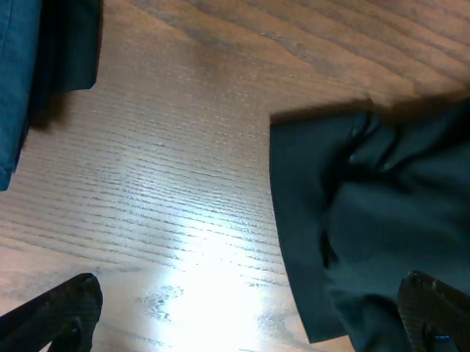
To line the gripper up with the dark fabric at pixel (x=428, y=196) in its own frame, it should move 0.128 metres right and 0.040 metres down.
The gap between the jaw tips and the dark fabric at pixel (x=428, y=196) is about 0.184 metres.
